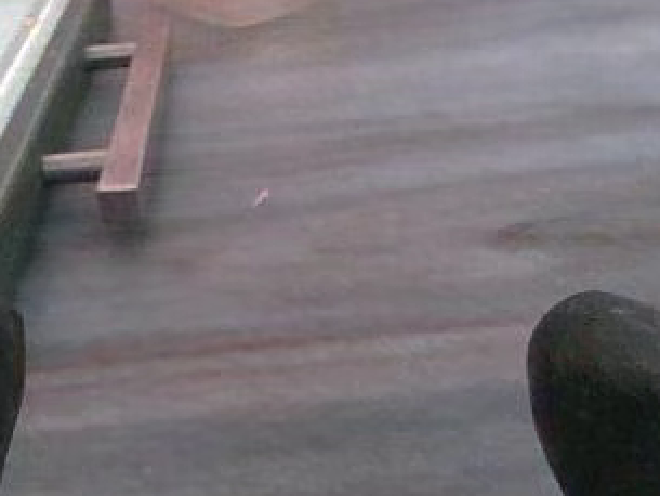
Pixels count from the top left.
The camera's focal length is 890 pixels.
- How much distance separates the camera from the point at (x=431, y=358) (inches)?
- 7.5 in.
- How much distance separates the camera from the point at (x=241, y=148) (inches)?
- 10.7 in.
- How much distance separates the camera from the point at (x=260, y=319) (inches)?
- 7.9 in.
